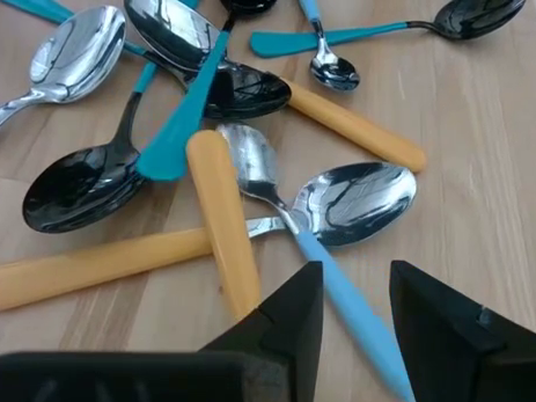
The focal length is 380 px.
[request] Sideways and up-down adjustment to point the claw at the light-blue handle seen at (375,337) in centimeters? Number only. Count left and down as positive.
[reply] -1.4, +5.4
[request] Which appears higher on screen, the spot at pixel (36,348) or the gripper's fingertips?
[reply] the gripper's fingertips
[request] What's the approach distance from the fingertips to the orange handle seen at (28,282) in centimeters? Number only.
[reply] 3.7
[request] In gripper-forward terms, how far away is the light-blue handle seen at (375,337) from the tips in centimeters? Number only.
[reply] 3.8
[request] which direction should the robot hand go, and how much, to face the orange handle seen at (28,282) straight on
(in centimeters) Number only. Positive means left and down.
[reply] +13.0, +2.6
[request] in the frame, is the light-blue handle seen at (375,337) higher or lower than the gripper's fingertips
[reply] lower
